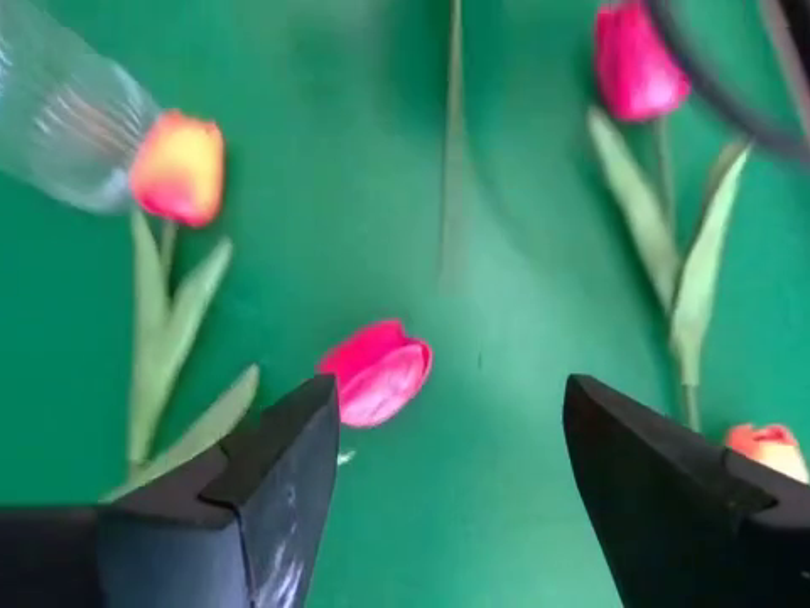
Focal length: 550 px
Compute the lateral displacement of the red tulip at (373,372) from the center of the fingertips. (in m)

left: 0.022

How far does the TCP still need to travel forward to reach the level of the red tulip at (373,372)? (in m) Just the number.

0.104

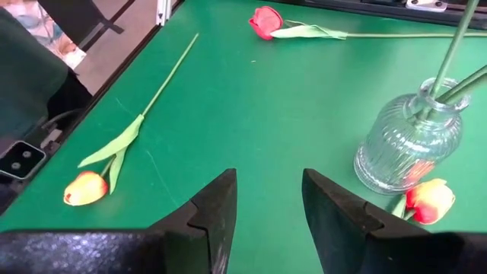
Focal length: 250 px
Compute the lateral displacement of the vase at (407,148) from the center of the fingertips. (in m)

right: 0.117

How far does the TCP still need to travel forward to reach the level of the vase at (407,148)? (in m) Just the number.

0.083

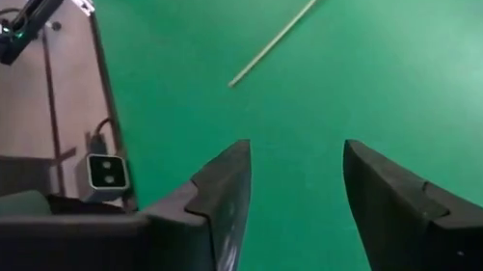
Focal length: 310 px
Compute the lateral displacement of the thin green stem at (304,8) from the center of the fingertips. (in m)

right: 0.024

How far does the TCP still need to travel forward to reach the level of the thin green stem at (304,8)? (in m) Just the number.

0.220

